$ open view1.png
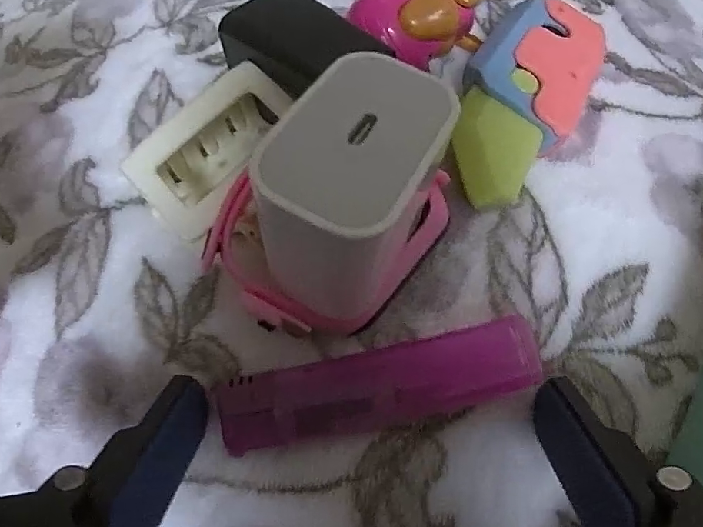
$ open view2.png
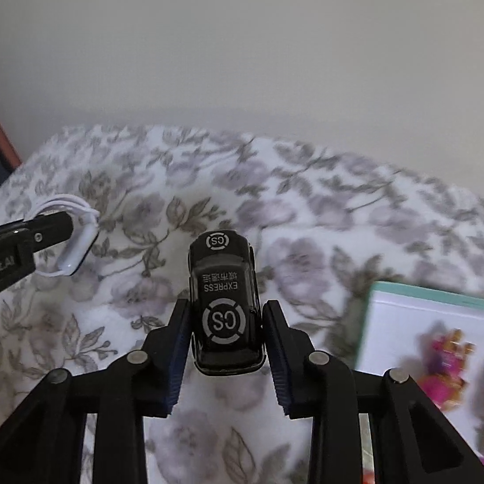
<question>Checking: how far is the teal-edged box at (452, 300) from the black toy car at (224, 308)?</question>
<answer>9in</answer>
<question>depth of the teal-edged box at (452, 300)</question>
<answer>7in</answer>
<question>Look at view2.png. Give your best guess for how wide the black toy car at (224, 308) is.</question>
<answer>1in</answer>
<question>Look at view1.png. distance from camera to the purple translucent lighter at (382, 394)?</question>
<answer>4in</answer>
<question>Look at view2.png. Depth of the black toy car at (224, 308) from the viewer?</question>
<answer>4in</answer>
